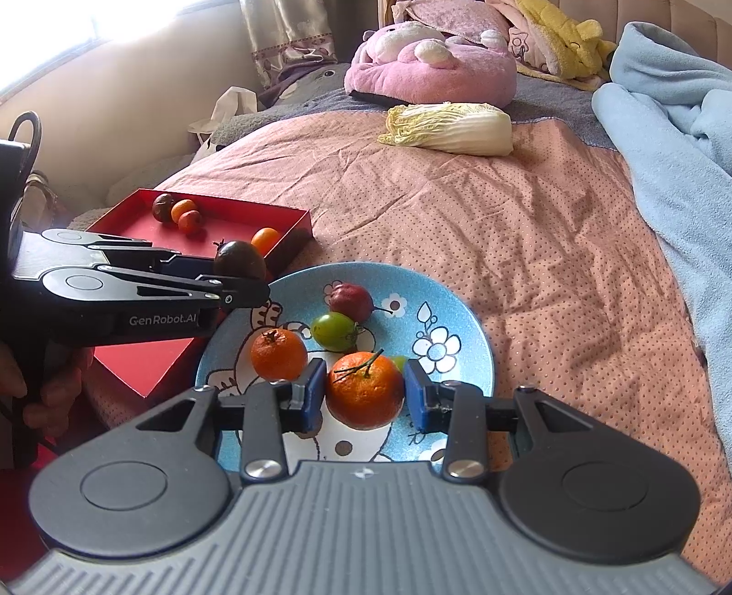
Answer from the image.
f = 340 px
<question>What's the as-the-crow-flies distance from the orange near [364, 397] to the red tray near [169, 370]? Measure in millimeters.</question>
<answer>160</answer>
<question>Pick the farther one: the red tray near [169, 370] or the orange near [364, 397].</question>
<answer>red tray</answer>
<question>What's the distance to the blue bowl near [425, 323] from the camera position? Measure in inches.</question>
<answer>10.4</answer>
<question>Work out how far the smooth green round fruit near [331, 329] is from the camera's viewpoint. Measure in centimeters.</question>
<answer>24.4</answer>
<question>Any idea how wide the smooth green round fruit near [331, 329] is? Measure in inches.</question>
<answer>1.4</answer>
